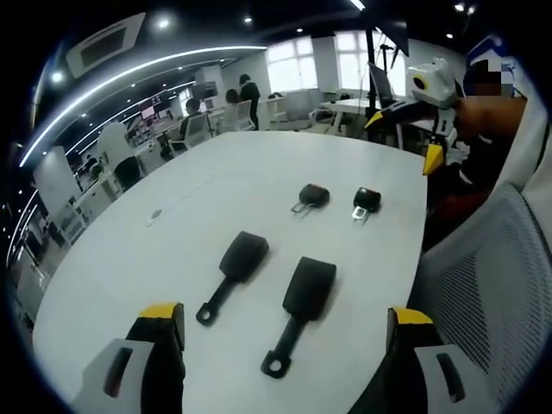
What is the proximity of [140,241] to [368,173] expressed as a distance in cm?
60.1

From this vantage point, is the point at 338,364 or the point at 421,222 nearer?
the point at 338,364

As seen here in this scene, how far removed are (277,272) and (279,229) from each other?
8.7cm

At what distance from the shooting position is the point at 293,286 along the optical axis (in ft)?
0.684

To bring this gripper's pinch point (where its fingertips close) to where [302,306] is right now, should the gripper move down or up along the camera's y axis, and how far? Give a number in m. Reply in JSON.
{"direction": "down", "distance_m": 0.041}

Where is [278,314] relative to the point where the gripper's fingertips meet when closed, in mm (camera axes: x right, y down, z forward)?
(-10, 60, 93)

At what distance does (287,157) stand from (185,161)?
1.602ft

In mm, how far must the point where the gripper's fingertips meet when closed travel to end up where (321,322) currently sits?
110

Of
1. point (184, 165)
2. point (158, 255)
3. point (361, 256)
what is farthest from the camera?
point (184, 165)

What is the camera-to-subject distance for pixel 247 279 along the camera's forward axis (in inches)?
9.92

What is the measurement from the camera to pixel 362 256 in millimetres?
254

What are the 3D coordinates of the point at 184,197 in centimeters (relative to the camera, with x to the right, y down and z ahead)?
(-27.9, -6.1, 45.9)

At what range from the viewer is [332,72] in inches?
132.29

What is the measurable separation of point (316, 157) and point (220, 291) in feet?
1.492

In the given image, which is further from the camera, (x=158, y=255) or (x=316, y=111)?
(x=316, y=111)

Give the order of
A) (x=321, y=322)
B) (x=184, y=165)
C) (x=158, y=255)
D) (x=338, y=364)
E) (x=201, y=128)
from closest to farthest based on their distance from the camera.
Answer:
1. (x=338, y=364)
2. (x=321, y=322)
3. (x=158, y=255)
4. (x=184, y=165)
5. (x=201, y=128)

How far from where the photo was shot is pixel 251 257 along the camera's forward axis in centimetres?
25.8

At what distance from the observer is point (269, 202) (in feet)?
1.255

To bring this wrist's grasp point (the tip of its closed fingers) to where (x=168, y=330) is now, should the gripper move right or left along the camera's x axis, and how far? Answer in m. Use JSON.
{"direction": "left", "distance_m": 0.059}

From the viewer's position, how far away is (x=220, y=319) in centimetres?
20.7

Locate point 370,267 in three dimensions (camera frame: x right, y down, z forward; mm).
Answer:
(126, 70, 238)

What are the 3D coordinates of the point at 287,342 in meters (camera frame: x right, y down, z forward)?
(0.005, 0.142, 0.176)

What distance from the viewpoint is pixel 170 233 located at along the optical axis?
1.148ft

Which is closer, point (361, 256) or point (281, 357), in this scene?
point (281, 357)

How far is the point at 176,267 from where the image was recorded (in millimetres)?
279

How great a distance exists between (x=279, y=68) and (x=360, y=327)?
5557 mm

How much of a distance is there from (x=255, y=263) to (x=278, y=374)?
161 mm
